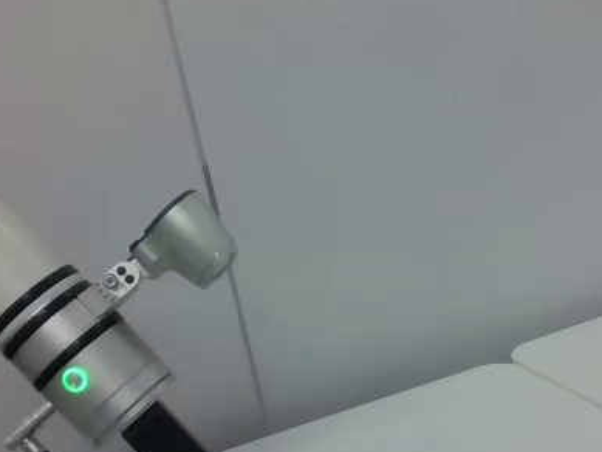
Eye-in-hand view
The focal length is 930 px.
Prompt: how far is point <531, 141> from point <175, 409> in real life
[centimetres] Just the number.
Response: 40.3

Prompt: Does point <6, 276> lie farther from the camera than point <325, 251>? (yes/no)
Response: No

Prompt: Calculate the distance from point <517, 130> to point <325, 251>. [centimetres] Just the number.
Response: 20.7

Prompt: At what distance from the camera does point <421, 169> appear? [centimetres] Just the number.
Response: 83.7

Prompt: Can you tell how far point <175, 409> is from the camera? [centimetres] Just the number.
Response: 83.5

